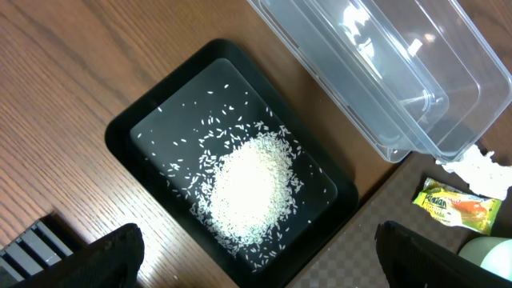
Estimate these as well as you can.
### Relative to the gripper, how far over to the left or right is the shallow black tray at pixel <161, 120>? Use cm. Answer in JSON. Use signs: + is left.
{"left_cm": 12.1}

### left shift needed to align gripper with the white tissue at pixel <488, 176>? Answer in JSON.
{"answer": false}

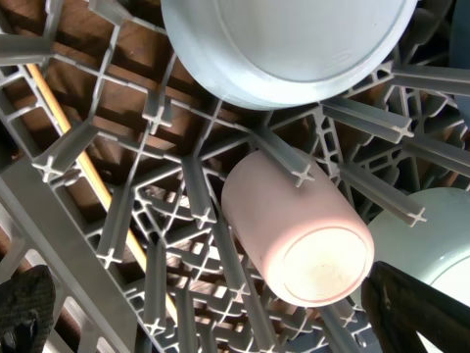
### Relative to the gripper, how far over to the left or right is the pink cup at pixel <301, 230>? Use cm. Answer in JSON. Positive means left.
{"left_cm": -4.5}

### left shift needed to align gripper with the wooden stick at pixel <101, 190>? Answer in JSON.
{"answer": true}

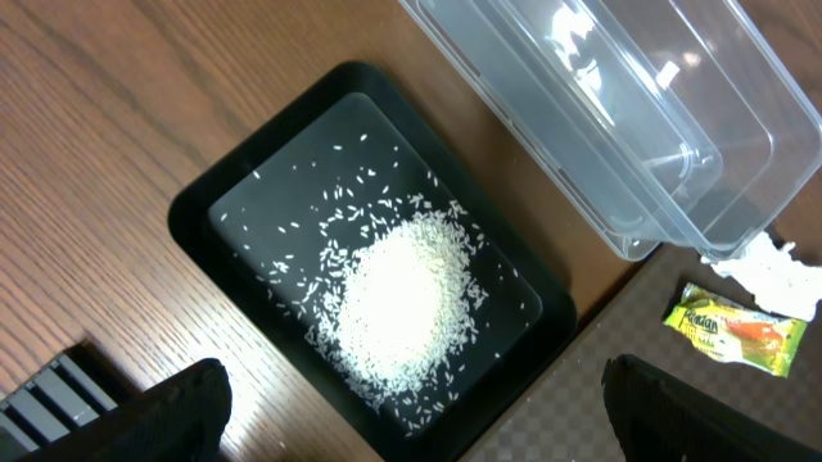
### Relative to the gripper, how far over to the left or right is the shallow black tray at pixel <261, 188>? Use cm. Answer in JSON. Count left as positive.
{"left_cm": 11.9}

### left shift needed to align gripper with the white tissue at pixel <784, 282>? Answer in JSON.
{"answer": false}

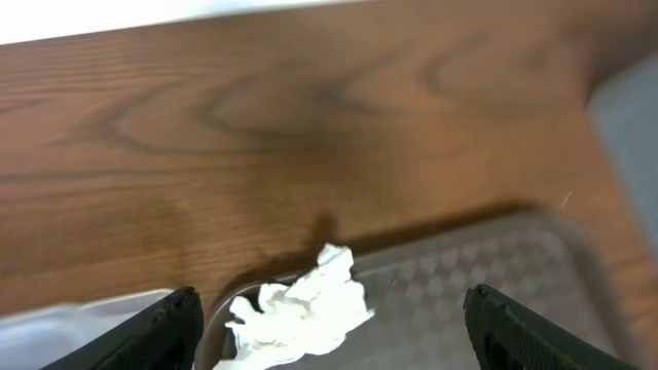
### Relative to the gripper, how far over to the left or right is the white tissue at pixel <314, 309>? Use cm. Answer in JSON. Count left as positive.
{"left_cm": 1.1}

